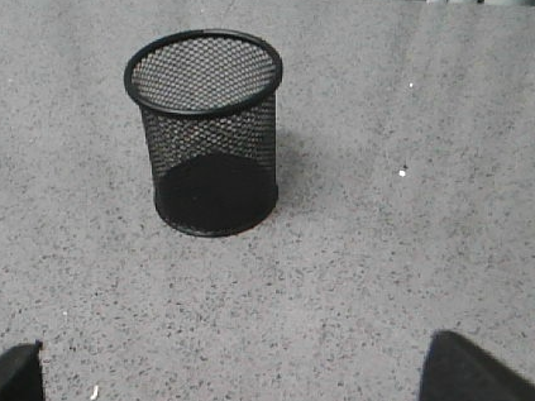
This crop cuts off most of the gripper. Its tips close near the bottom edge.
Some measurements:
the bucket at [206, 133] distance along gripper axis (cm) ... 22.4
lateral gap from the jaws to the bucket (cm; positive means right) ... -1.3
